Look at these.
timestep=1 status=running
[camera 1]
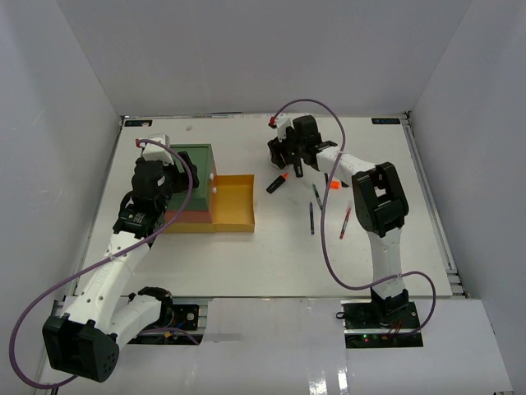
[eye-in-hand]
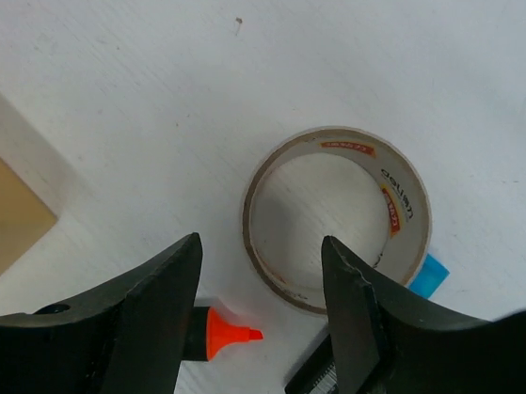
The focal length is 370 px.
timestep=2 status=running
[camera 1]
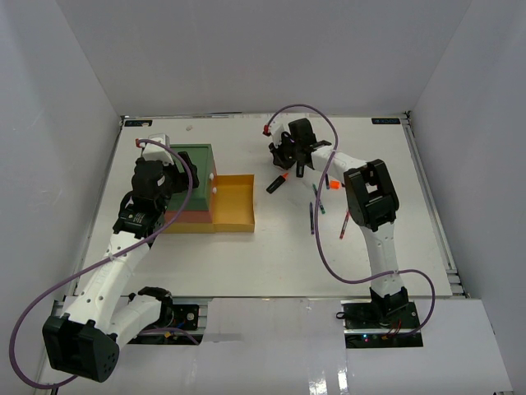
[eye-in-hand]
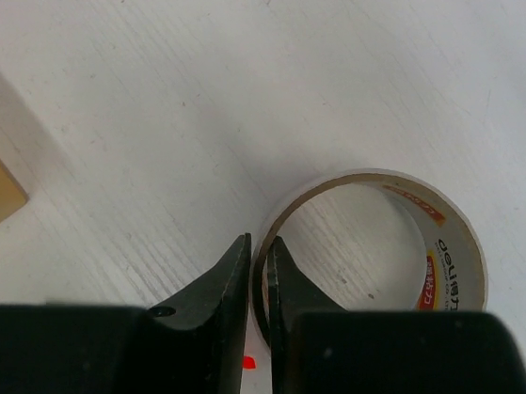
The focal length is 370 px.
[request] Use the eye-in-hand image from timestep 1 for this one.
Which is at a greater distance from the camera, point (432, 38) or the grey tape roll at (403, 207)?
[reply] point (432, 38)
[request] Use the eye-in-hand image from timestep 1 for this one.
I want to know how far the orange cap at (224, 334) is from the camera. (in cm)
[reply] 18.7 cm
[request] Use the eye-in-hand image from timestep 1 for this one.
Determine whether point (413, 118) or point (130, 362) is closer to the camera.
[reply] point (130, 362)
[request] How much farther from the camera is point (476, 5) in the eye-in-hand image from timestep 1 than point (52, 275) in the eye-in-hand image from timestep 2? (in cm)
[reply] 4.0 cm
